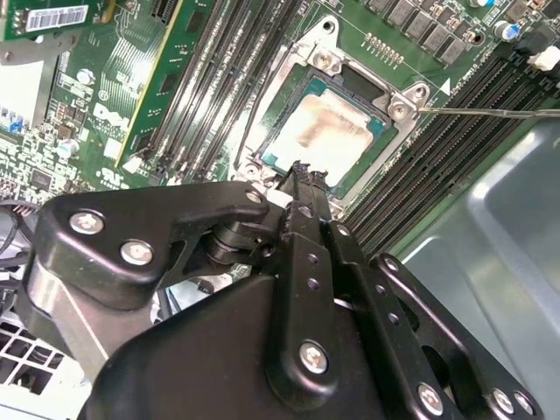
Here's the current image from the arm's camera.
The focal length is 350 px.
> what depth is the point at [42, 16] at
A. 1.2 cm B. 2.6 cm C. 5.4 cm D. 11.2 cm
D
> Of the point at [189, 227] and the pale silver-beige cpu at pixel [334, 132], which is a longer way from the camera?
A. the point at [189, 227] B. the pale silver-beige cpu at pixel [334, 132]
B
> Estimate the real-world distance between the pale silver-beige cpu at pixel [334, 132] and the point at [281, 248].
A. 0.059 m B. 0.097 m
B
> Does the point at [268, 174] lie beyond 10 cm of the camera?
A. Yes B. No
A
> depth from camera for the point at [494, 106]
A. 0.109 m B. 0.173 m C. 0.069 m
B
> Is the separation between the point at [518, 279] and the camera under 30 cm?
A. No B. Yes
B
